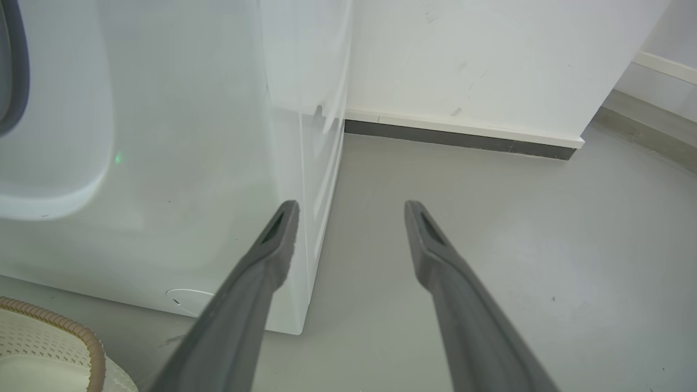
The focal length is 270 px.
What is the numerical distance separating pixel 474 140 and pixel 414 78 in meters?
0.26

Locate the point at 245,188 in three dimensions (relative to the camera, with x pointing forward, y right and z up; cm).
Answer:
(17.9, -6.7, 0.3)

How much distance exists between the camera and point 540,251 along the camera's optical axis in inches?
21.49

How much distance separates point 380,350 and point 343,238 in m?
0.21

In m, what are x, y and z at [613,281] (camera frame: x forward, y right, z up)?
(0.502, 0.523, -0.175)

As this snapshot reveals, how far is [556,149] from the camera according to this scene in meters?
0.76

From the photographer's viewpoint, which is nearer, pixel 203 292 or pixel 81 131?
pixel 81 131

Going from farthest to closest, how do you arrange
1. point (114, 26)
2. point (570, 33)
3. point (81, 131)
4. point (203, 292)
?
point (570, 33) > point (203, 292) > point (81, 131) > point (114, 26)

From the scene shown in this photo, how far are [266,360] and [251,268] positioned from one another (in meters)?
0.38

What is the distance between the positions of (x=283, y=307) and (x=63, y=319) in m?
0.23

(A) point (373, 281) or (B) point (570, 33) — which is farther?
(B) point (570, 33)

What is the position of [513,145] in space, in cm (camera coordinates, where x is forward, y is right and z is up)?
(76.7, 48.1, 13.6)

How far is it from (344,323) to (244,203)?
1.034 feet

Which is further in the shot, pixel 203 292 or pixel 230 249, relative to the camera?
pixel 203 292

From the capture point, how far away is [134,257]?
26.9 cm

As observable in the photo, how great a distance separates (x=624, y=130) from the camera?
3.084ft

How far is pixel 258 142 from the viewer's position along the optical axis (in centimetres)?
15.2

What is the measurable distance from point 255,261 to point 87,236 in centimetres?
28.2

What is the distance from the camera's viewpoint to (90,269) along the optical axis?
1.022 feet

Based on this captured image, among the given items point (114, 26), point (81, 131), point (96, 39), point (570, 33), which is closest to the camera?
point (114, 26)

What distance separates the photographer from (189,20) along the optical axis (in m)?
0.11

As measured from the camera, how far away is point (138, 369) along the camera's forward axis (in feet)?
1.16

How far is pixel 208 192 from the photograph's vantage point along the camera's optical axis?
186mm
